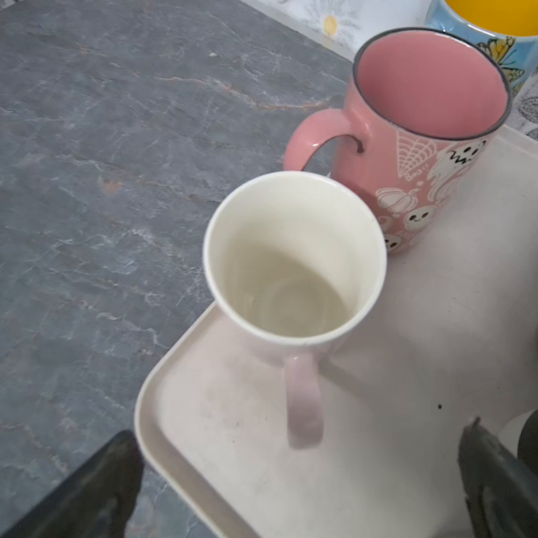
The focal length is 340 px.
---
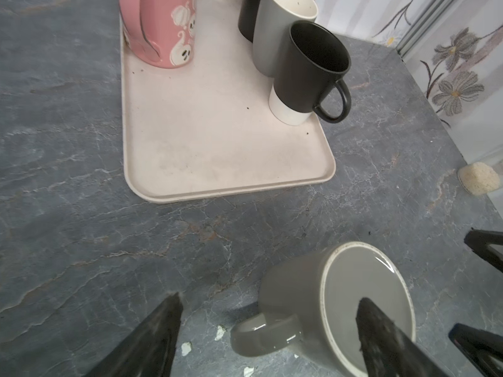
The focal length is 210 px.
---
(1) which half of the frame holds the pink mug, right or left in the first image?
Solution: right
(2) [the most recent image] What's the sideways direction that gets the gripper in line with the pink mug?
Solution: left
